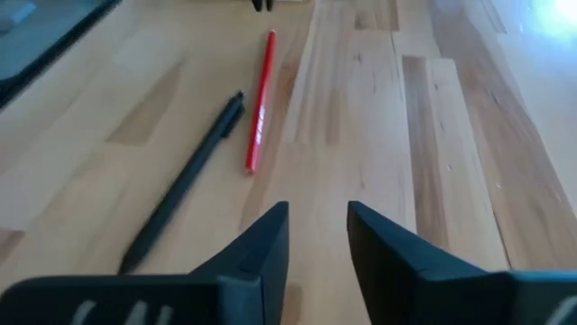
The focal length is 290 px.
I want to know how far the slim matte black pen seen at column 185, row 181 is from the camera. In centimetres, please. Digits only.
Answer: 17.7
From the camera's point of view, is the spot at column 176, row 52 or the spot at column 465, row 136 farther away?
Answer: spot at column 176, row 52
Give me the range from the camera to the spot at column 388, row 51. In centimetres, please. Digits only.
Answer: 26.1
How far off is the spot at column 538, row 80 from whoever took this picture? In centimetres, please. Digits only.
Answer: 23.1
Check whether the distance from the camera to the spot at column 554, row 118 is below 37 centimeters.
Answer: Yes.
